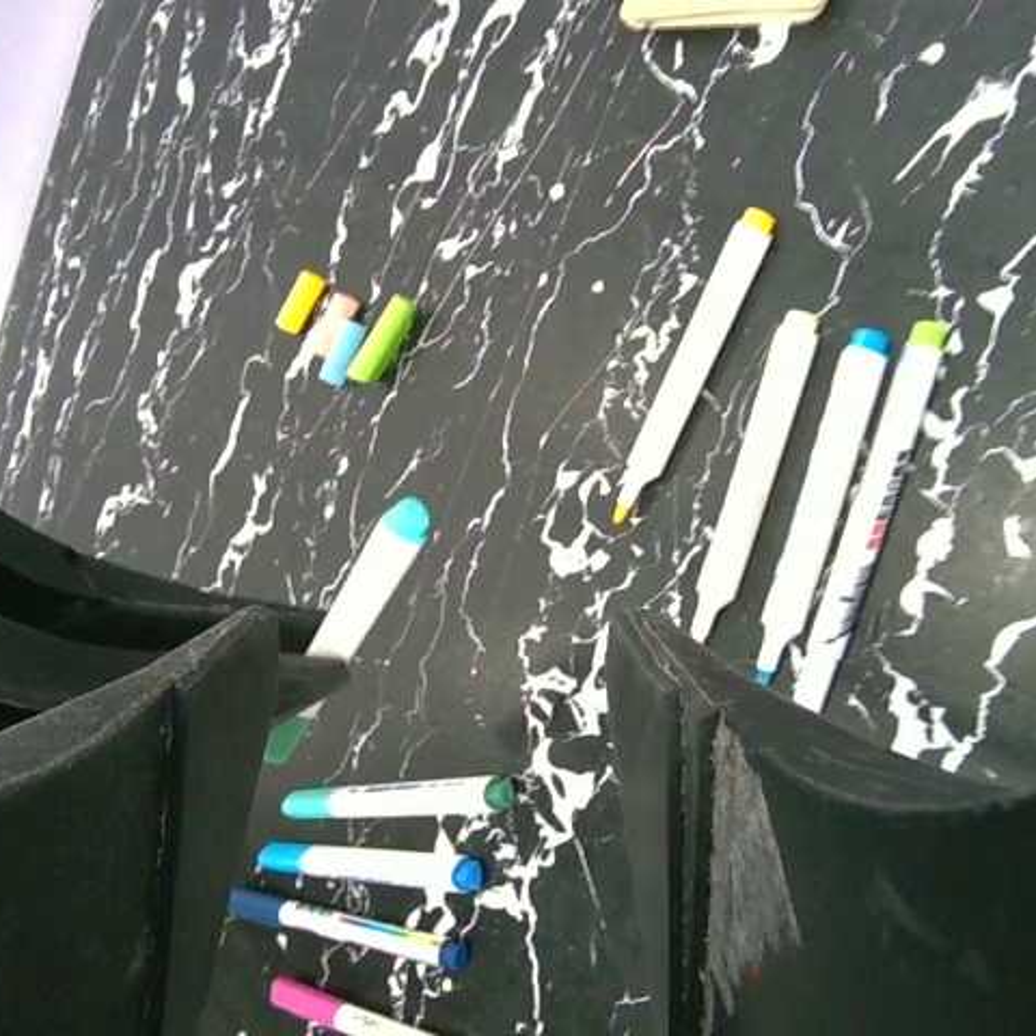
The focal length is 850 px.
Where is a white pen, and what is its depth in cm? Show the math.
Location: (752, 236)
Edge pixels: (616, 523), (763, 211)
Size in the image = sqrt((763 - 616)**2 + (523 - 211)**2) = 345 px
True size ~ 11.3 cm
Distance = focal length * true size / size in the image = 850 * 11.3 / 345 = 27.8 cm
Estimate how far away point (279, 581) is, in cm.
41.4
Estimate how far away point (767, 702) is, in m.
0.097
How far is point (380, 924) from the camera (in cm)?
33.8
